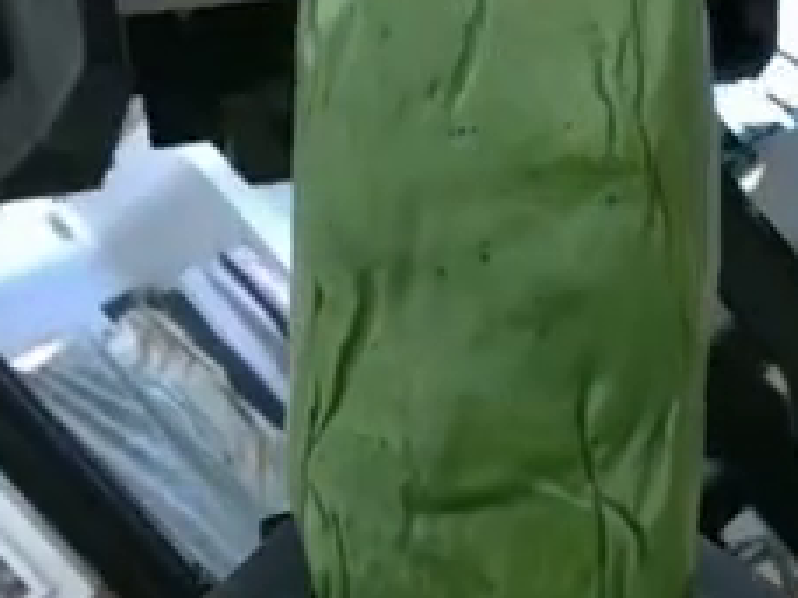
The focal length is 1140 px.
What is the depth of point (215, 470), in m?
5.409
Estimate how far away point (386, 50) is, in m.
0.084
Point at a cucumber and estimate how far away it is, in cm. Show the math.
Location: (502, 47)
Endpoints: (296, 357), (702, 363)
Apparent size = sqrt((702 - 296)^2 + (363 - 357)^2) = 406 px
Real size ≈ 3.1 cm
Depth = focal length * real size / apparent size = 1140 * 3.1 / 406 = 8.7 cm
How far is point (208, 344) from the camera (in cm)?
551.5
